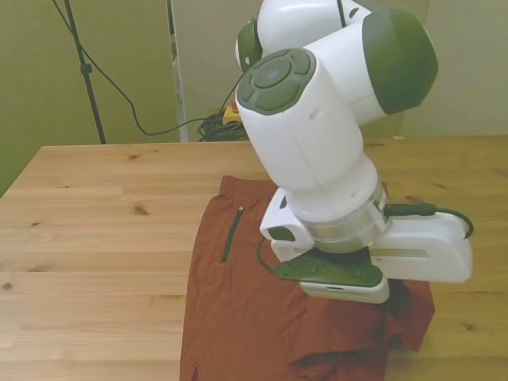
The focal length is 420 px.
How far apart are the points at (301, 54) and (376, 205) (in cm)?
14.9
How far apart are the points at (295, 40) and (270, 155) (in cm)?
29.2
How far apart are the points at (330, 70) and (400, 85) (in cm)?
6.2
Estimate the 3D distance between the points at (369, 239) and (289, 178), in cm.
10.3
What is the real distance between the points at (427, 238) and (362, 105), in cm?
13.1
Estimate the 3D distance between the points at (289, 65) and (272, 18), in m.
0.281
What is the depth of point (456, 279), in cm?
38.7
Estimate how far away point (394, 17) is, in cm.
37.1
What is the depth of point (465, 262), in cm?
37.4
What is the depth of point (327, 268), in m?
0.467
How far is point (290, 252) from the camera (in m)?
0.477
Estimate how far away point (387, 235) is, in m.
0.386
